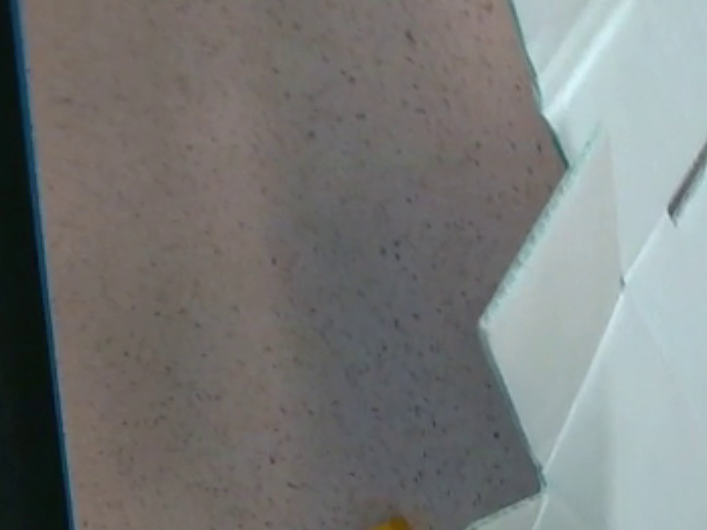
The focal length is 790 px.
<question>Estimate the camera's range to the surface at x=468, y=7. (Unit: cm)</question>
<answer>around 39 centimetres</answer>
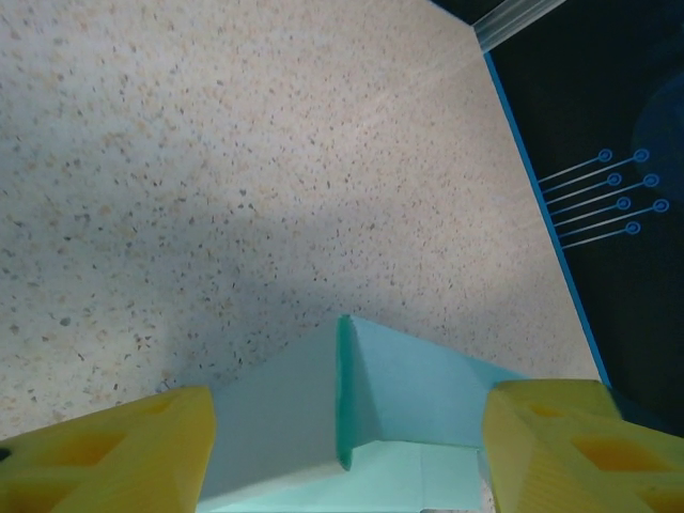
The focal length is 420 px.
<question>Estimate the camera's range to the surface at x=244, y=236. (Unit: cm)</question>
<answer>around 23 centimetres</answer>
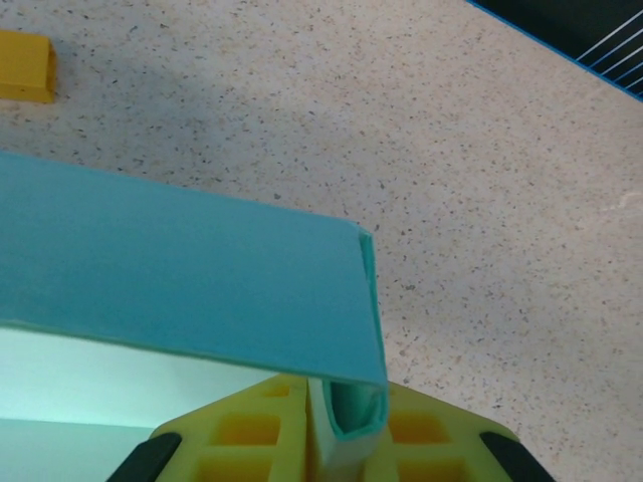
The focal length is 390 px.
<question>Estimate the camera's range to the surface at x=310, y=193. (Unit: cm)</question>
<answer>around 26 centimetres</answer>
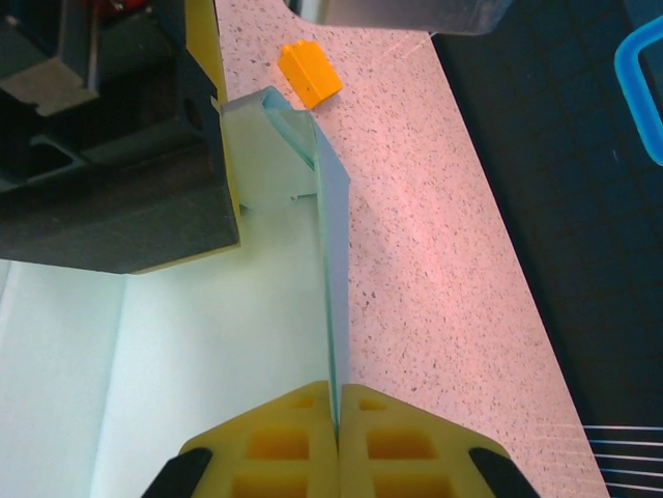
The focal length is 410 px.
<question>Estimate the camera's range to the surface at x=555, y=371. (Unit: cm)</question>
<answer>around 45 centimetres</answer>
